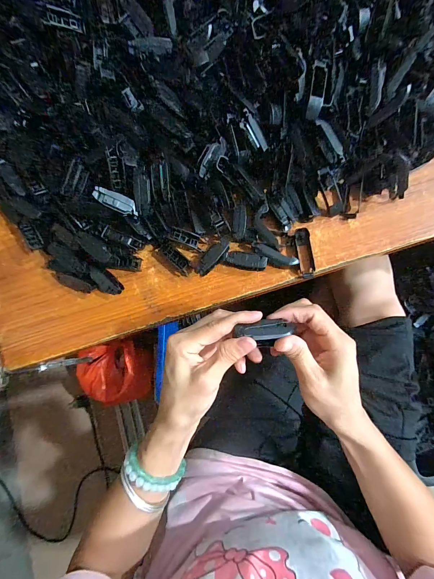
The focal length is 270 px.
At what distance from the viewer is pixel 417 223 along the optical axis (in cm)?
30.7

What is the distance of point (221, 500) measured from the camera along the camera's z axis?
0.335 meters

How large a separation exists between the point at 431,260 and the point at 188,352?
0.718 meters

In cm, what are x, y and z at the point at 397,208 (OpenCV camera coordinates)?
(20.9, -9.4, 31.1)

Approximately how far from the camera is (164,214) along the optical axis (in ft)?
0.992

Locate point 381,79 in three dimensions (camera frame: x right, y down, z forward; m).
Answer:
(0.172, -0.220, 0.282)

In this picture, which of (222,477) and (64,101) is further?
(222,477)

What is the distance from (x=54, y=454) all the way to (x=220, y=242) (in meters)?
1.052

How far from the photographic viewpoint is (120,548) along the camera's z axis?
26.0 cm

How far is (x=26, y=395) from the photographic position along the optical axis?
921 millimetres

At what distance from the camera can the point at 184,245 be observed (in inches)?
12.56

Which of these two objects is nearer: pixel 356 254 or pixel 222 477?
pixel 356 254

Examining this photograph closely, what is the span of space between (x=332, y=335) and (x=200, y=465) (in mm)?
280

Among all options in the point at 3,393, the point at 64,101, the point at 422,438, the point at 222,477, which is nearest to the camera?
the point at 64,101

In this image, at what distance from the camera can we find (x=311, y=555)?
23.7 cm

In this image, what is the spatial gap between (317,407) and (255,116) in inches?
11.52

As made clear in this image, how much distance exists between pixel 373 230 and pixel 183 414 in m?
0.284

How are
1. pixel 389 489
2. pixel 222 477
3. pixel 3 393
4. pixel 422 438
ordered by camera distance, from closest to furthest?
pixel 389 489
pixel 222 477
pixel 422 438
pixel 3 393

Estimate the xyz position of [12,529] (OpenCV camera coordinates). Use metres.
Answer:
(-0.668, 0.786, 0.881)

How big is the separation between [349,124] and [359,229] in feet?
0.363

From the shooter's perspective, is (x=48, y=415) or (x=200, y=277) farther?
(x=48, y=415)

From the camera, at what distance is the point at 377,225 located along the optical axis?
310mm

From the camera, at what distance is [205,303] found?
1.039 feet
